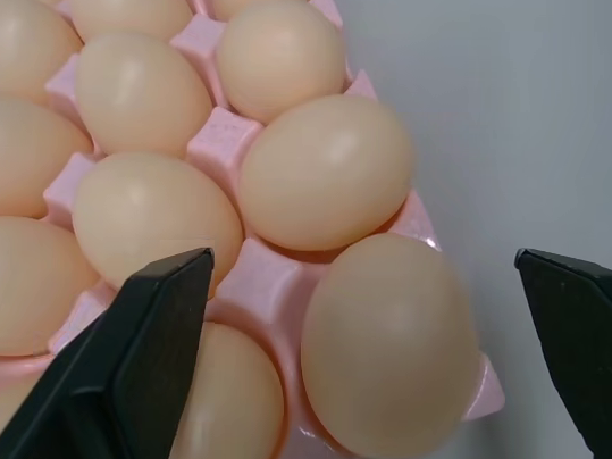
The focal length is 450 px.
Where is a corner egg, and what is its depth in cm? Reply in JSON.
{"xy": [390, 345], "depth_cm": 8.4}
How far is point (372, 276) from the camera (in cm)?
9.0
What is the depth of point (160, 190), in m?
0.11
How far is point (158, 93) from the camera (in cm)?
12.5
